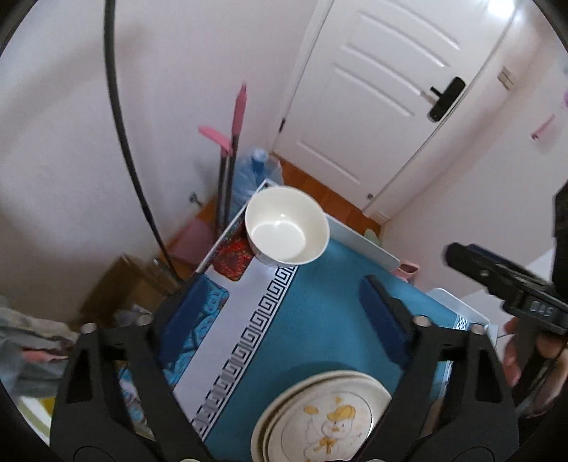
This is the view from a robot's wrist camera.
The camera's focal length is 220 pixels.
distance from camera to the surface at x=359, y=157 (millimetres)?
Roughly 1269 mm from the viewpoint.
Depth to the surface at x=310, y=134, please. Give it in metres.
I'd estimate 1.324 m.
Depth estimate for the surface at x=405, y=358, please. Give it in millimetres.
The surface at x=405, y=358 sits about 62 mm away.
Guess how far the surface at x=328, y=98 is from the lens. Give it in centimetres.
108.1 cm.
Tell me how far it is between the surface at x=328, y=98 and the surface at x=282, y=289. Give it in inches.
About 45.9 in.
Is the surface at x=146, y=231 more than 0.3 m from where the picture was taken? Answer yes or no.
yes
